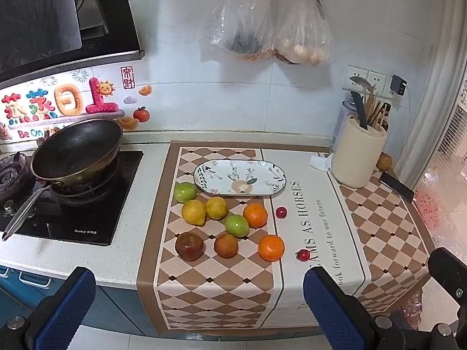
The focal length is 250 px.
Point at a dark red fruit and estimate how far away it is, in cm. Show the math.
Location: (189, 246)
Edges: (180, 234), (199, 257)
Apparent size = √((199 − 180)² + (257 − 234)²) = 30 px
Actual size ≈ 6.8 cm
Depth = focal length × actual size / apparent size = 250 × 6.8 / 30 = 56.7 cm
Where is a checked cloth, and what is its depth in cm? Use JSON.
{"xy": [217, 285], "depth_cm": 53.2}
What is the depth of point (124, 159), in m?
0.864
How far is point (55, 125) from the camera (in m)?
0.901
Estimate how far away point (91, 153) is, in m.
0.786
